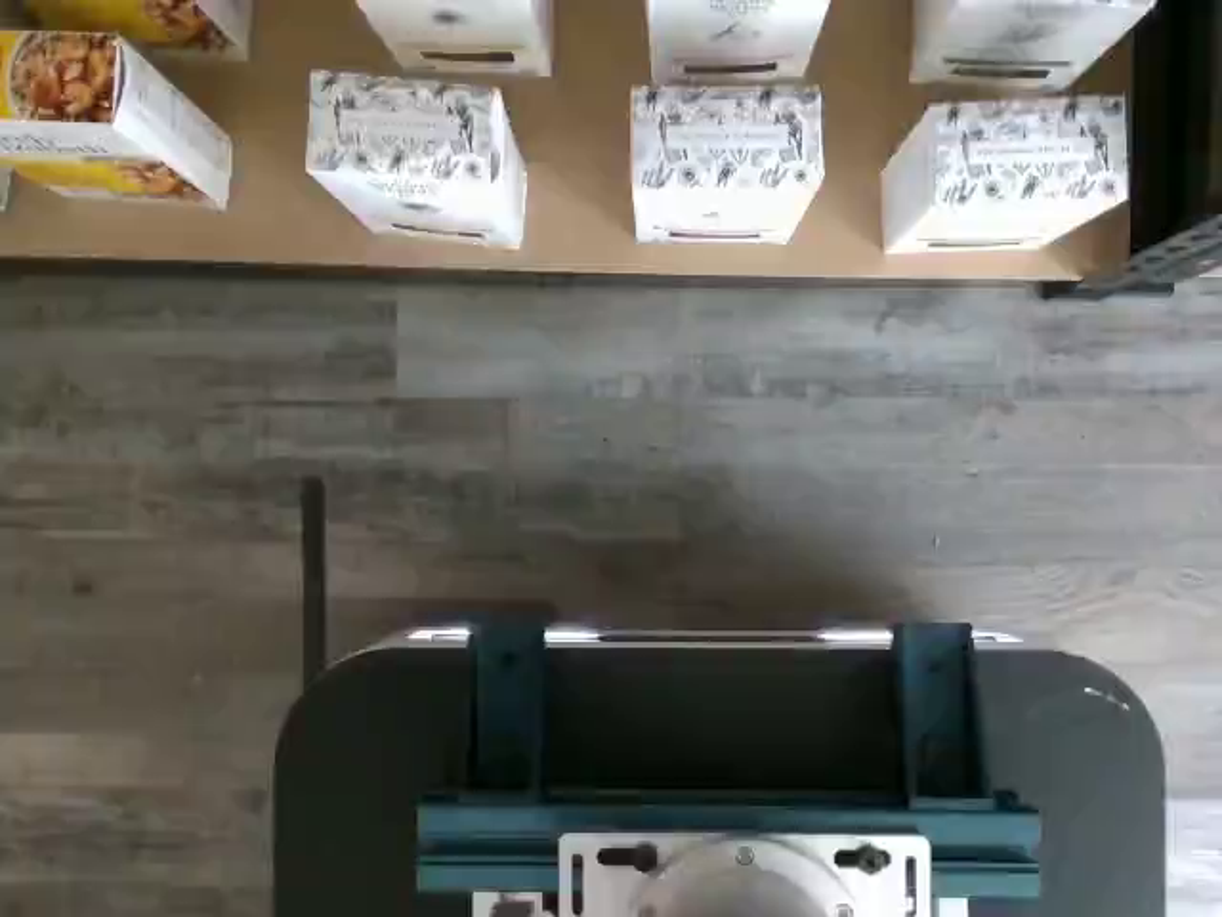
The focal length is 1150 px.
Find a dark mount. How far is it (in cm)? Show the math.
Position in the image: (716, 767)
Edges: (275, 761), (1163, 761)
Size in pixels = 1163 - 275 = 888 px
Actual size ≈ 49.5 cm
Depth = focal length · actual size / size in pixels = 1150 · 49.5 / 888 = 64.1 cm
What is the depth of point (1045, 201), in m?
0.74
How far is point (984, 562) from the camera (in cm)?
98.2
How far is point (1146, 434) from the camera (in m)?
0.98
